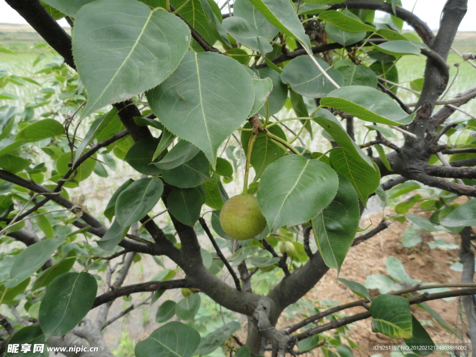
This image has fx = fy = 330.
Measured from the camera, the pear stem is 9.1in away.
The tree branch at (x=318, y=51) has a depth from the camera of 12.9in.
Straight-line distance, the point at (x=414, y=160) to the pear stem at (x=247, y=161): 7.9in.
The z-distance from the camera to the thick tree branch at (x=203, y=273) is 14.8in.
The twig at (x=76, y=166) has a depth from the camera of 12.4in.
